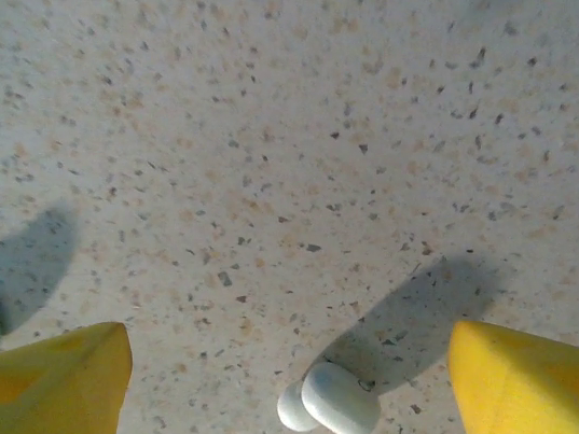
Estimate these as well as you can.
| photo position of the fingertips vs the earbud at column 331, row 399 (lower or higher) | higher |
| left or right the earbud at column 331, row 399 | right |
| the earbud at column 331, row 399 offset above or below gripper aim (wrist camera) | down by 24 millimetres |
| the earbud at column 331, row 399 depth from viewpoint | 108 millimetres |
